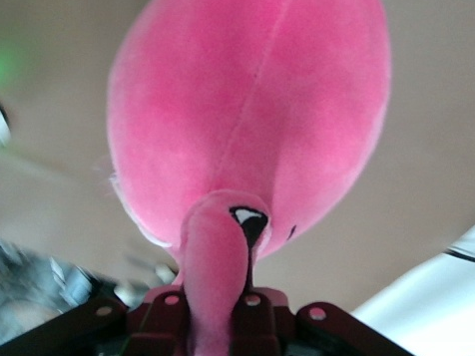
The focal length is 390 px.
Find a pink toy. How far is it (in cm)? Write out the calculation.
Location: (248, 84)
Edges: (113, 67), (329, 210)
Span in pixels = sqrt((329 - 113)**2 + (210 - 67)**2) = 259 px
Actual span ~ 13.0 cm
Distance = focal length * actual span / span in pixels = 390 * 13.0 / 259 = 19.6 cm
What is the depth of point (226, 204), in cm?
15.0
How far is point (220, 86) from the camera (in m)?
0.179
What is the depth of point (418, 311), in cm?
97.1
